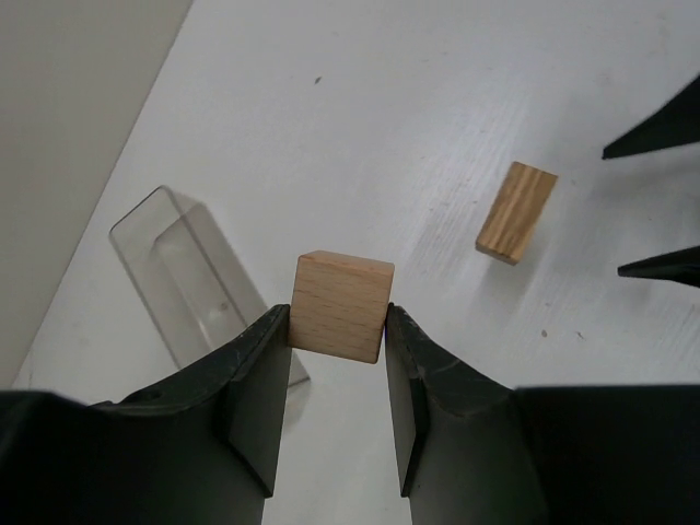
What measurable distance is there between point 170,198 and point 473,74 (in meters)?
0.31

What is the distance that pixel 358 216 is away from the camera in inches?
16.15

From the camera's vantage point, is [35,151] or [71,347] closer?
[35,151]

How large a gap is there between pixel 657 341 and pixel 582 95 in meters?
0.21

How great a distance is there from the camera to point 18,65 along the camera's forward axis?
36.3 centimetres

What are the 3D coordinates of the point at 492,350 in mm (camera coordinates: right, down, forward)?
(119, 70, 366)

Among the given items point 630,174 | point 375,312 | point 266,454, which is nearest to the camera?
point 266,454

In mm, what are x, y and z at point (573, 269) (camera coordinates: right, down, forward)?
(183, 1, 354)

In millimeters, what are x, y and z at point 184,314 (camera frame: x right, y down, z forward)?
(-173, 47, 437)

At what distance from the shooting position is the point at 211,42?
0.48m

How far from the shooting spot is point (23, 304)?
0.47 metres

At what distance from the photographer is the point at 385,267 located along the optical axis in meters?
0.13

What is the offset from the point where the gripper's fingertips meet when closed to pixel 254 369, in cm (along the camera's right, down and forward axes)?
(-1.6, 0.6, -5.6)

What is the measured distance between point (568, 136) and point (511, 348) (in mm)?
188

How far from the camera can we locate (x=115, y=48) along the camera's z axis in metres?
0.43

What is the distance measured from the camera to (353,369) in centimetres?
39.7

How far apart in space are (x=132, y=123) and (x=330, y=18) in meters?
0.25

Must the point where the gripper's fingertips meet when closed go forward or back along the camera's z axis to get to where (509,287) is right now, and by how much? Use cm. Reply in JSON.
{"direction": "forward", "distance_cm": 21.7}

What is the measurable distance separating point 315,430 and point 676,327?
31.4 cm

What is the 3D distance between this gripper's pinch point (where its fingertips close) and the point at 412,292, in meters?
0.25

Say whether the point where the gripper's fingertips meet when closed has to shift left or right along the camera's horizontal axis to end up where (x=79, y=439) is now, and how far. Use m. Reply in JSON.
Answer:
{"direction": "left", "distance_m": 0.020}

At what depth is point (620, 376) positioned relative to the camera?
33.7 cm

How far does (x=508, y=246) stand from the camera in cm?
27.2

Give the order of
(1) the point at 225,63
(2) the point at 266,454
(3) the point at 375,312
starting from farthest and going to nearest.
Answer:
1. (1) the point at 225,63
2. (3) the point at 375,312
3. (2) the point at 266,454

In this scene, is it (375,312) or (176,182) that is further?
(176,182)

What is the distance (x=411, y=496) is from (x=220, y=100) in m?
0.47

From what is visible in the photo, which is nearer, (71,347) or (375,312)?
(375,312)
